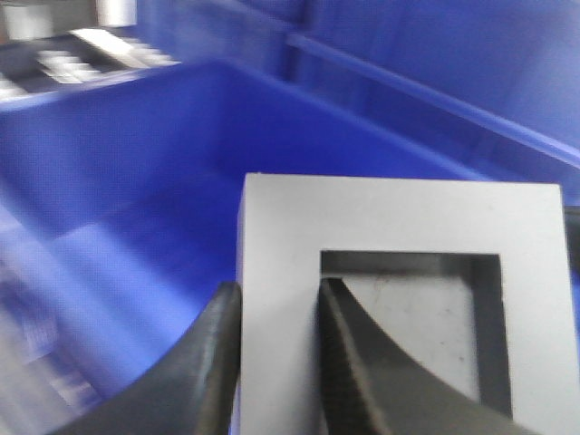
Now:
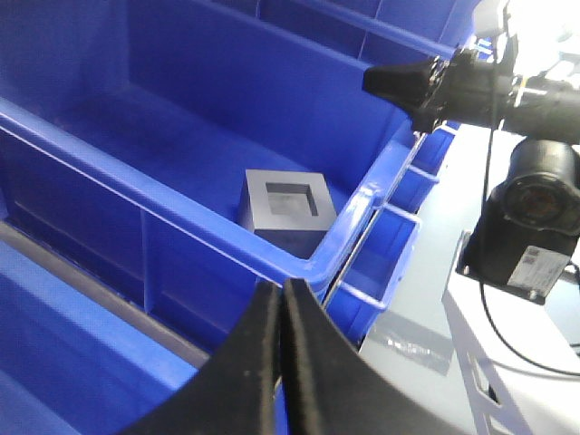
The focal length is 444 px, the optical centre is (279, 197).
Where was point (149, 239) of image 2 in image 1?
out of view
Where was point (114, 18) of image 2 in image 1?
[202, 106]
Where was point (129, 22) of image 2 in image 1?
[217, 108]
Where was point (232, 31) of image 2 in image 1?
[331, 130]
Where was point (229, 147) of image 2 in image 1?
hidden
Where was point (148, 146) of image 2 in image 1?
[224, 251]
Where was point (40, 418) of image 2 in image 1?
out of view
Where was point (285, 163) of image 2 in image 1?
hidden
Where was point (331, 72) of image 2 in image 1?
hidden
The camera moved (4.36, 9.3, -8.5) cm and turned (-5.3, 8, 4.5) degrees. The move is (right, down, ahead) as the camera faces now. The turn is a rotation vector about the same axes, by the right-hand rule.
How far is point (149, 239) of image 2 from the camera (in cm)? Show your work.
In image 1: out of view, so can't triangulate
Depth ~ 34.8 cm
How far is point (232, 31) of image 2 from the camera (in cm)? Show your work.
In image 1: (331, 130)
Lens distortion: small
Corrected for the turn = (331, 130) rotated by (5.3, -8, -4.5) degrees = (262, 86)
Parallax in y = 86 - 31 = 55 px
Pixels from centre = 86 - 197 = -111 px
Depth = (focal length * move down - pixels from centre * move ahead) / parallax = (444 * 9.3 - (-111) * (-8.5)) / 55 = (4129.2 - 943.5) / 55 = 3185.7 / 55 = 57.9 cm
